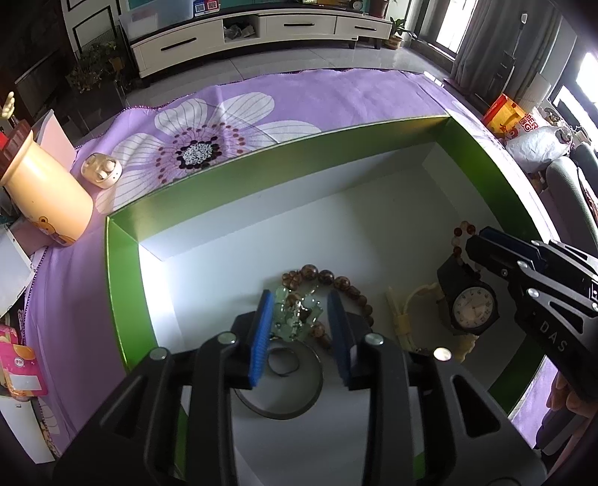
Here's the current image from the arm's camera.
**Question:** What's the z-distance of the green box located at 232,175 from the camera, in centimeters? Reply in plain English.
**Answer:** Along the camera's viewing axis, the green box located at 232,175 is 12.0 cm out.

**Question:** Depth-wise, the black watch located at 472,306 or pixel 416,321: which comes first? Reply in plain English.
**Answer:** Looking at the black watch located at 472,306 and pixel 416,321, the camera sits closer to the black watch located at 472,306.

**Question:** Check whether pixel 194,332 lies at a greater depth than pixel 134,185. (yes/no)
**Answer:** no

**Question:** distance the green box located at 232,175 and the black watch located at 472,306
Measure in centimeters. Reply in plain English.
**Answer:** The black watch located at 472,306 lies at a distance from the green box located at 232,175 of about 16.2 cm.

**Question:** how far away is pixel 295,362 from the camera in this shot
Measure in centimeters. Reply in plain English.
**Answer:** The depth of pixel 295,362 is 13.5 cm.

**Question:** What's the z-distance of pixel 215,175 from the camera, in centimeters? Reply in plain English.
**Answer:** Pixel 215,175 has a depth from the camera of 11.3 cm.

**Question:** Give the 3D distance separating pixel 295,362 and pixel 359,130. Measure in centimeters. Reply in plain English.
**Answer:** The estimated distance from pixel 359,130 to pixel 295,362 is 15.6 cm.

**Question:** Estimate the distance from the camera to pixel 359,130. Measure in centimeters. Reply in plain English.
**Answer:** By my estimate, pixel 359,130 is 13.2 cm from the camera.

